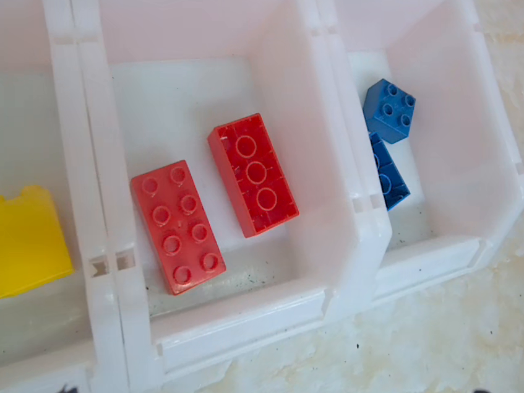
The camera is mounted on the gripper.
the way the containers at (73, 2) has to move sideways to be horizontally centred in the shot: right.
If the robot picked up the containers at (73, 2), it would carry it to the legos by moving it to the right in the frame.
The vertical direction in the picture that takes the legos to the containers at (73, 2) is up.
